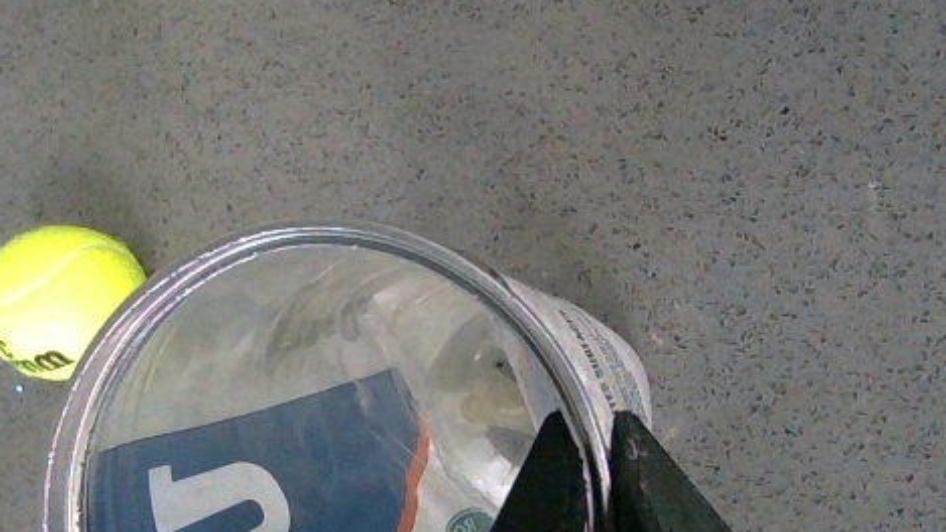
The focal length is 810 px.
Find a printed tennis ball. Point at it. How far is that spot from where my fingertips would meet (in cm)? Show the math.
Where the fingertips would meet: pixel (582, 445), depth ≈ 10.2 cm
Printed tennis ball: pixel (53, 285), depth ≈ 33.2 cm
Forward = object depth - fingertip depth = 33.2 - 10.2 = 23.0 cm
Right of the fingertips ≈ -19.9 cm
Down from the fingertips ≈ -1.8 cm
Total distance = sqrt(forward^2 + right^2 + down^2) = sqrt(23.0^2 + (-19.9)^2 + (-1.8)^2) = 30.5 cm
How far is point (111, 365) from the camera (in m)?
0.110
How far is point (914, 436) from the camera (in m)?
0.257
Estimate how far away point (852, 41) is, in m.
0.258
